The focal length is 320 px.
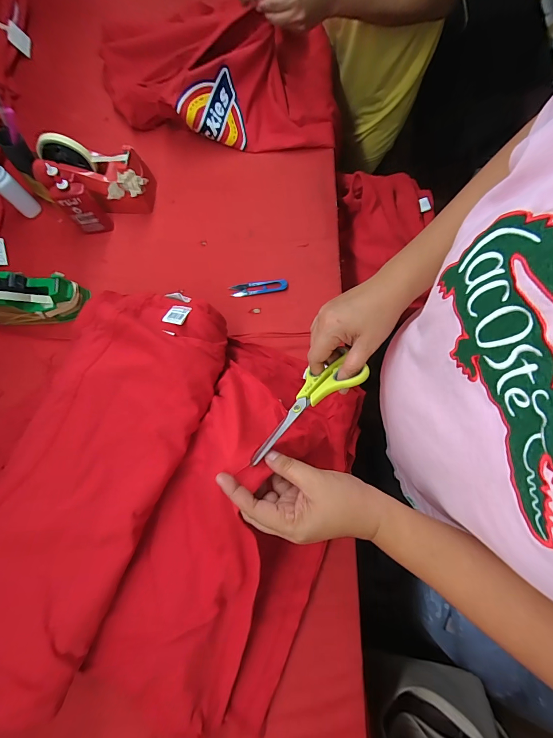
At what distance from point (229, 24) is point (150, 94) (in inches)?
7.54

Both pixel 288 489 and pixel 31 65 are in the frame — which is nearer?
pixel 288 489

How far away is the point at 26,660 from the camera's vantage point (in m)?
0.363

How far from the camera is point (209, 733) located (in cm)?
42.9

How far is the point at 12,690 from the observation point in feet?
1.161

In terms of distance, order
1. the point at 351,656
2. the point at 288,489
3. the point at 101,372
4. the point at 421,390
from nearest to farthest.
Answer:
1. the point at 421,390
2. the point at 288,489
3. the point at 101,372
4. the point at 351,656

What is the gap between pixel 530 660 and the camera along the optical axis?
0.837 feet

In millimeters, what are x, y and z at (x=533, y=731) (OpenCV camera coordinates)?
(512, 722, 647)

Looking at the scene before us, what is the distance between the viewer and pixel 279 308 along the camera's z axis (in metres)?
0.581

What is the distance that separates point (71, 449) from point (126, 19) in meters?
0.864

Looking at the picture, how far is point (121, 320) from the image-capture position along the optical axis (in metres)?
0.423

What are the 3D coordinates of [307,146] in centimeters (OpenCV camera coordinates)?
(6.3, -45.3, 64.9)

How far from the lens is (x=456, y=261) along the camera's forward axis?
253 millimetres

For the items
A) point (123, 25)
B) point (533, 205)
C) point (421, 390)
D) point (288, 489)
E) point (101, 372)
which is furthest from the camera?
point (123, 25)

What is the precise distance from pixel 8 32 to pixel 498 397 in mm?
1121

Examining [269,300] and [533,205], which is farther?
[269,300]

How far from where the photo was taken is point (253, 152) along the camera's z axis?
0.651 m

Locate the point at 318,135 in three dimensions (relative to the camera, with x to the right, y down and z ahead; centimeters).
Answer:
(8.5, -48.1, 65.7)

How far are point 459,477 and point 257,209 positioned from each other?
0.579m

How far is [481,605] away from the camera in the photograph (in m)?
0.272

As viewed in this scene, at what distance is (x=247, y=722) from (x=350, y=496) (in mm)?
391

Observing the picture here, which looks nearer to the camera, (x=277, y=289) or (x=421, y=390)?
(x=421, y=390)

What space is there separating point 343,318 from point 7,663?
0.537 m
